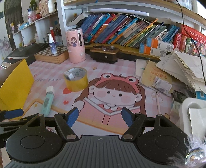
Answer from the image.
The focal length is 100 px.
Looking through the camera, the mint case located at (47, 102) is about 10in away.
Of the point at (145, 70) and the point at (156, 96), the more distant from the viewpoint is the point at (145, 70).
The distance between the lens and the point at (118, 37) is 19in.
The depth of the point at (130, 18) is 15in.
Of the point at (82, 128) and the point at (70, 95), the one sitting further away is the point at (70, 95).
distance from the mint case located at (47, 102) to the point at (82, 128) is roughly 5in
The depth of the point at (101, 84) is 13in.
